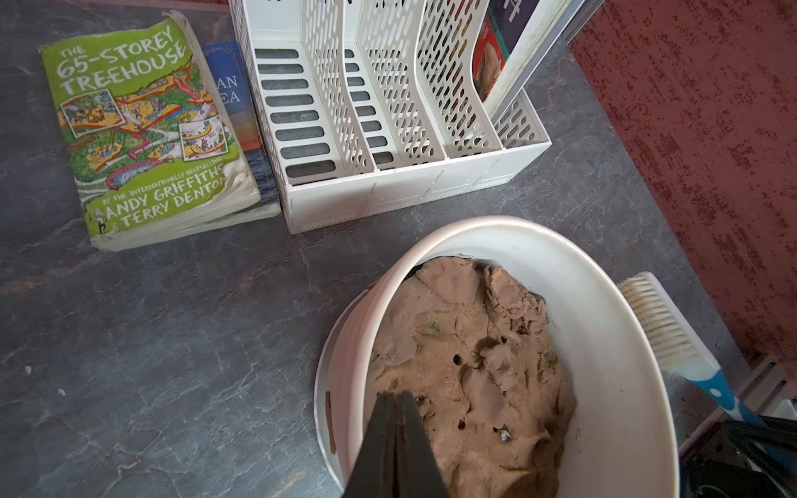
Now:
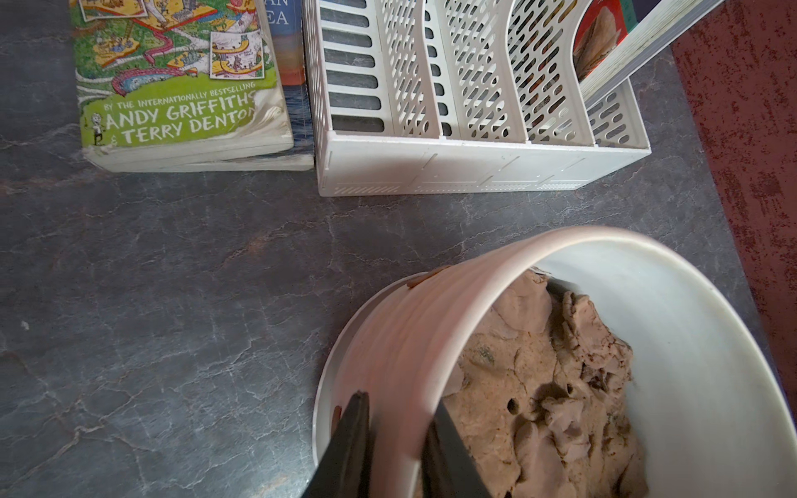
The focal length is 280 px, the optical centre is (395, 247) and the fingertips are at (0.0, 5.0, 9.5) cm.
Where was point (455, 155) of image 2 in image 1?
[391, 180]
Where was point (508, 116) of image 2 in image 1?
[430, 138]
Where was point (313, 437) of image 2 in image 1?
[317, 433]
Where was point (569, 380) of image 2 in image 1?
[502, 333]
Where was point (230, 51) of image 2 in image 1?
[197, 136]
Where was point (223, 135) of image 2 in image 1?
[202, 204]
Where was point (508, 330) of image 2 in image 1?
[447, 304]
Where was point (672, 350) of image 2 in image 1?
[565, 292]
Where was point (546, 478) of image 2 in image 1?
[490, 406]
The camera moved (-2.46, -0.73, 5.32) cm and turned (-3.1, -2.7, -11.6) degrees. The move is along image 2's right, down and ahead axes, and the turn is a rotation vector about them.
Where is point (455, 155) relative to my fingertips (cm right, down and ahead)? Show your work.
Match in image 1: (391, 180)
Lens distortion: small
Corrected for the turn = (391, 180) rotated by (3.1, 2.7, 11.6) degrees = (419, 166)
Shift in x = 419 - 455 = -36 px
Pixels from centre = 419 - 395 = 24 px
Depth = (focal length · move right - pixels from centre · move ahead) / shift = (280 · (-2.46) - 24 · 5.32) / (-36) = (-688.8 - 127.68) / (-36) = -816.48 / (-36) = 22.7 cm
Right of the camera ≈ 4.8 cm
Down from the camera ≈ -7.0 cm
From the fingertips = (right, down, depth) - fingertips = (4.8, -7.0, 22.7) - (0.0, 5.0, 9.5) = (4.8, -12.0, 13.2) cm
If I closed now, would that point be between the fingertips? no
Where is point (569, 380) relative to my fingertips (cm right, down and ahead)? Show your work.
Match in image 1: (502, 333)
Lens distortion: small
Corrected for the turn = (502, 333) rotated by (3.1, 2.7, 11.6) degrees = (497, 339)
Shift in x = 497 - 569 = -72 px
Pixels from centre = 497 - 395 = 102 px
Depth = (focal length · move right - pixels from centre · move ahead) / shift = (280 · (-2.46) - 102 · 5.32) / (-72) = (-688.8 - 542.64) / (-72) = -1231.44 / (-72) = 17.1 cm
Right of the camera ≈ 10.6 cm
Down from the camera ≈ 7.6 cm
From the fingertips = (right, down, depth) - fingertips = (10.6, 7.6, 17.1) - (0.0, 5.0, 9.5) = (10.6, 2.6, 7.6) cm
If I closed now, would that point be between the fingertips? no
